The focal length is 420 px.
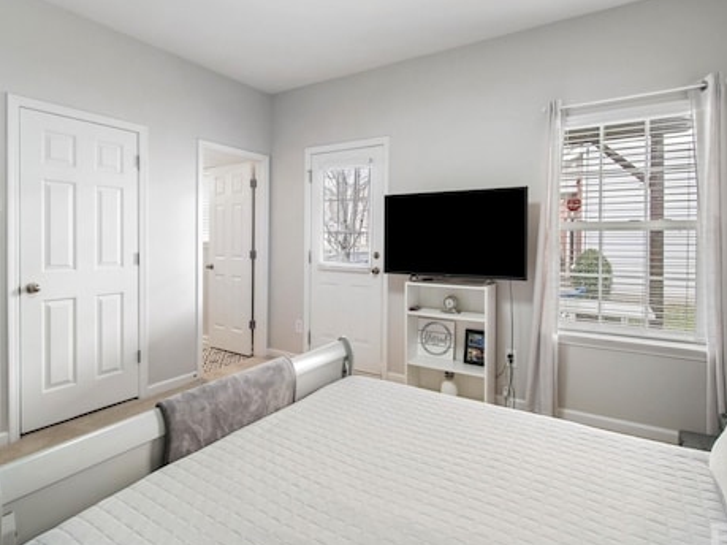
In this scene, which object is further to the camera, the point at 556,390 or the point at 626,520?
the point at 556,390

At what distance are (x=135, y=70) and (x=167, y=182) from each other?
0.88 meters

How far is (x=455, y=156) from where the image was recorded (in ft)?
10.7

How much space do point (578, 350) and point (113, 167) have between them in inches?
140

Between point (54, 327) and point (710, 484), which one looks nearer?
point (710, 484)

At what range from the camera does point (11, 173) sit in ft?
8.26

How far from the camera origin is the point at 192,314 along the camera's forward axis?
12.2 feet

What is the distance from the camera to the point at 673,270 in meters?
2.58

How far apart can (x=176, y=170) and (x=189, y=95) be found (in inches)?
26.1

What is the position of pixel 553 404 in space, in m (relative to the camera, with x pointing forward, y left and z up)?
(2.89, -1.28, -0.87)

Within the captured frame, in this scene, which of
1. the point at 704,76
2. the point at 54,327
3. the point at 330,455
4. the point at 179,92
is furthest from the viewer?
the point at 179,92

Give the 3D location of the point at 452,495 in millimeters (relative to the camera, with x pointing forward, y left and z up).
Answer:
(1269, -257, -635)

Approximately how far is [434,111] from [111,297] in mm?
2872

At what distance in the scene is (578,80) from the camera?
8.95 ft

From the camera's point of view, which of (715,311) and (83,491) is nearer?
(83,491)

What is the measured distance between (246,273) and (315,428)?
3048 mm

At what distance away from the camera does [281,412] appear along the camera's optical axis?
1811 millimetres

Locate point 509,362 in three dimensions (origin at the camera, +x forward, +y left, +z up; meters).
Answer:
(3.13, -1.07, -0.64)

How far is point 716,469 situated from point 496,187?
85.5 inches

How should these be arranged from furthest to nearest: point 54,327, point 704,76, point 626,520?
point 54,327, point 704,76, point 626,520

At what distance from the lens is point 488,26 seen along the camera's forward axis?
284cm

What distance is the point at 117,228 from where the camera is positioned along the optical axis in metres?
3.11

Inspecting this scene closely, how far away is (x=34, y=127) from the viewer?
2.60 m
